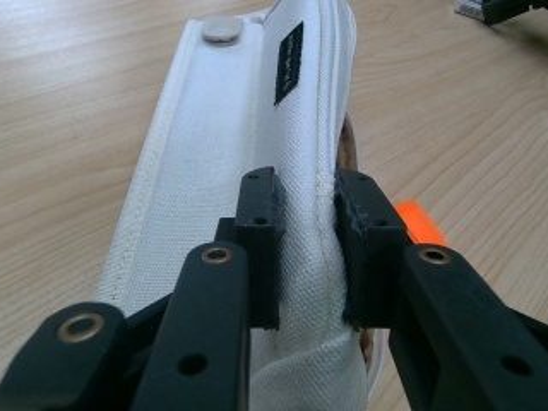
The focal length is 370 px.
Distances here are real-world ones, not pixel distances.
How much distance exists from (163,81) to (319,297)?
0.660ft

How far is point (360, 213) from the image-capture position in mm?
86

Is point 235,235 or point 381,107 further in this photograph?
point 381,107

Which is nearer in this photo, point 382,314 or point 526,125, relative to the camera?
point 382,314

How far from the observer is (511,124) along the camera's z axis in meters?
0.298

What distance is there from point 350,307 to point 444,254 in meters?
0.027

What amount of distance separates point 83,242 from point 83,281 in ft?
0.064

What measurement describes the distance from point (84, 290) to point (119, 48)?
0.171m

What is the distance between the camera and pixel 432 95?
0.298m

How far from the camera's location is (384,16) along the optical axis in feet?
1.170

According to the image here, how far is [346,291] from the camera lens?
0.092 m

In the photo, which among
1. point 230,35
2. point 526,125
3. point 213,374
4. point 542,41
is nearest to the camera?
point 213,374

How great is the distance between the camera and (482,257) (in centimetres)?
21.4

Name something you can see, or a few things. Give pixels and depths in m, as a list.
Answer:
- white cloth (244, 129): 0.213 m

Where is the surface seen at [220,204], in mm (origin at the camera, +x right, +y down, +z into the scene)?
(-27, 0, 188)

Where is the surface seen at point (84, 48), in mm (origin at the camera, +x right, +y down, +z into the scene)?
(-125, -103, 244)

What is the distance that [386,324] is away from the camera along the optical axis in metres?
0.086

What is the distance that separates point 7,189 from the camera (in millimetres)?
178
